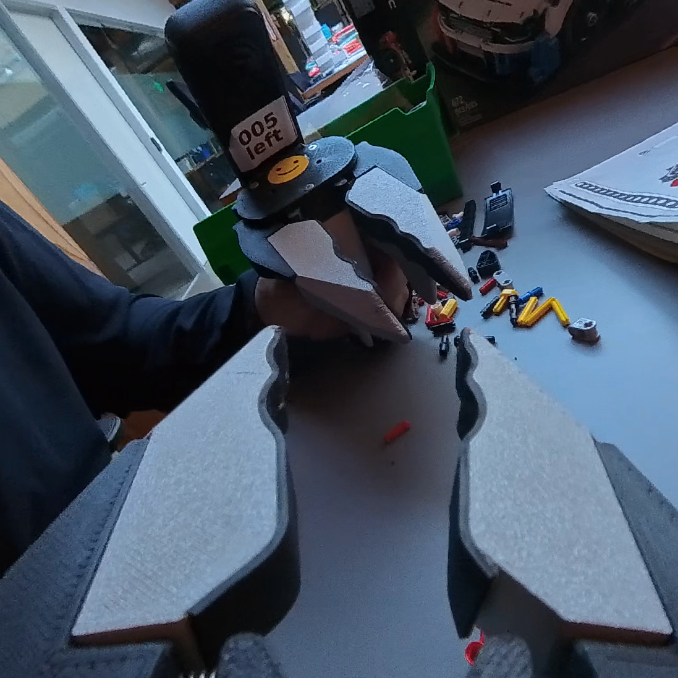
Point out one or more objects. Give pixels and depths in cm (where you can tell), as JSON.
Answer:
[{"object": "red pin", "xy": [397, 432], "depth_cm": 25.9}, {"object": "green bin", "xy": [397, 147]}]

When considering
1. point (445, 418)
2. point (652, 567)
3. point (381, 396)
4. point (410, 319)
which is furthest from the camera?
point (410, 319)

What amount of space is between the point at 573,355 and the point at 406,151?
312mm

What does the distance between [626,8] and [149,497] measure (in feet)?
2.222

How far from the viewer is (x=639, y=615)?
58 mm

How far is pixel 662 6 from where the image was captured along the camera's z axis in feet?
1.706

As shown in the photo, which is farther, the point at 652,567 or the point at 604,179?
the point at 604,179

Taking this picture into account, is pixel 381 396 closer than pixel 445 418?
No

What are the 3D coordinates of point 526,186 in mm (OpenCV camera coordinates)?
(168, -132, 442)

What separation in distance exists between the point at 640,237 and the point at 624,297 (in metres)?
0.044

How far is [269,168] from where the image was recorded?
303 mm

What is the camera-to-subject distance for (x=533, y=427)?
92 mm

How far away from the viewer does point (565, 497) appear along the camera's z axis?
7.7 centimetres

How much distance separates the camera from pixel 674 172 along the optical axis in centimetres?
30.3

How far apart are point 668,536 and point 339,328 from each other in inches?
10.59

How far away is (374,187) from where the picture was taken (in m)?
0.255

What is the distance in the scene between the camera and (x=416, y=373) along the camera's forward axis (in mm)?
301

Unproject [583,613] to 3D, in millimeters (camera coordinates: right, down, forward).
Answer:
(32, 35, 59)
